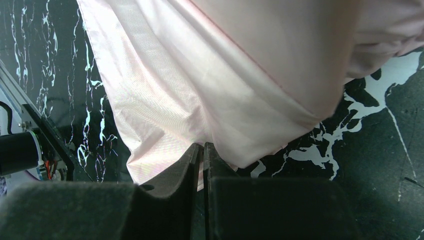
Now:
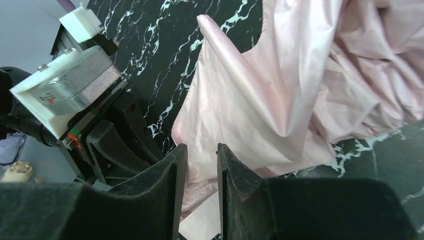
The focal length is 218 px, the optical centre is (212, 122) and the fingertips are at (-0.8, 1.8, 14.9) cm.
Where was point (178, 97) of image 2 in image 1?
[91, 101]
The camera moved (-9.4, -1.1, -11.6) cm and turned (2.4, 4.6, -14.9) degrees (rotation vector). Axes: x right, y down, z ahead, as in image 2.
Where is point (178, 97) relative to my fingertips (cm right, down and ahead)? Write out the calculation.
Same point in image 1: (91, 101)
Lens distortion: small
With the camera's turn undone = (91, 101) rotated by (-2.4, -4.6, 14.9) degrees = (77, 75)
Disparity in x = 77 - 178 = -101 px
Pixels from centre = 77 - 212 = -135 px
Depth = (focal length · move right - pixels from centre · move ahead) / disparity = (218 · (-9.4) - (-135) · (-11.6)) / (-101) = (-2049.2 - 1566) / (-101) = -3615.2 / (-101) = 35.8 cm
Right of the camera = (x - centre x) · depth / focal length = (178 - 212) · 35.8 / 218 = -5.6 cm
Down from the camera = (y - centre y) · depth / focal length = (97 - 122) · 35.8 / 218 = -4.1 cm
Offset = (right, down, depth) - fingertips = (-5.6, -4.1, 35.8) - (-0.8, 1.8, 14.9) = (-4.8, -5.9, 20.9) cm
Between the fingers? no
